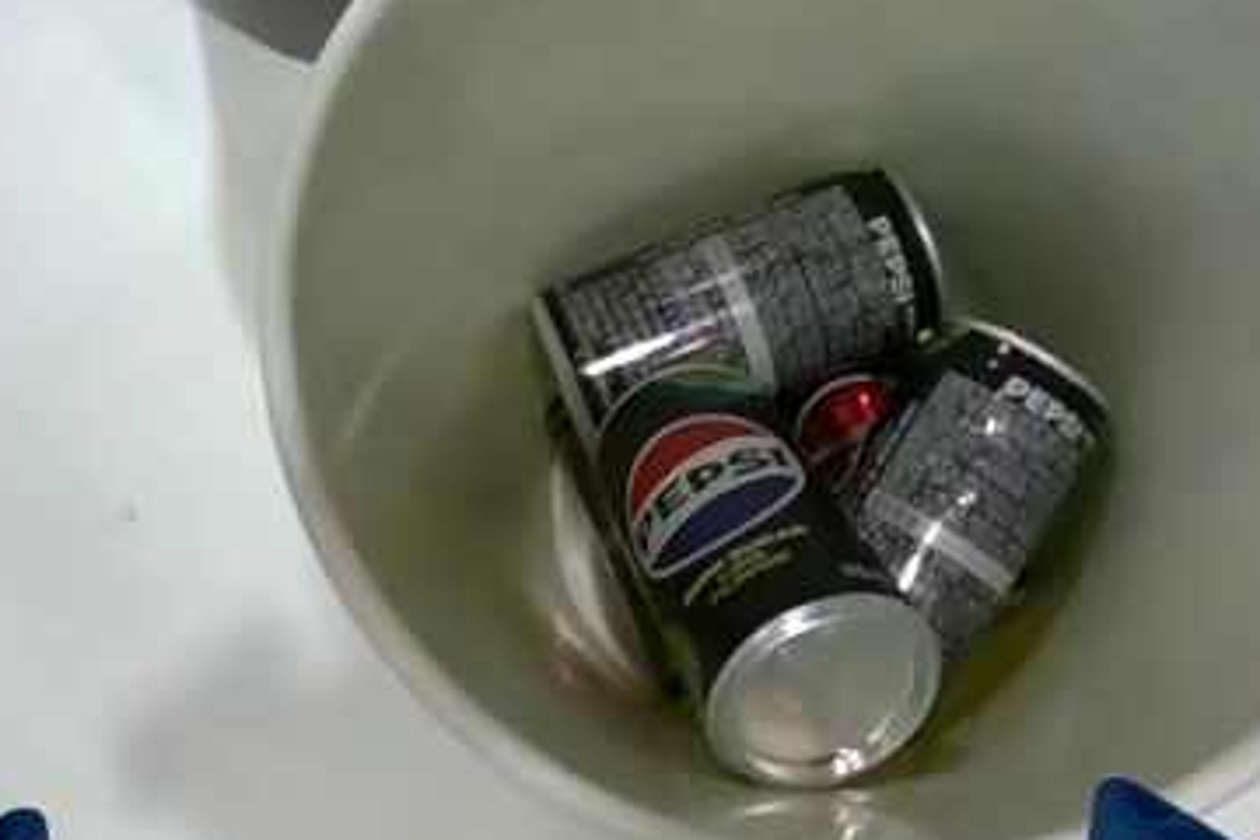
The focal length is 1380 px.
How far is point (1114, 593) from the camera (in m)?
0.337
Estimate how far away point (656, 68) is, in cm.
33.2
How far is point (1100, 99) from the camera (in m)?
0.313
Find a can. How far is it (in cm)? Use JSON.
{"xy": [778, 628], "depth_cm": 27.8}
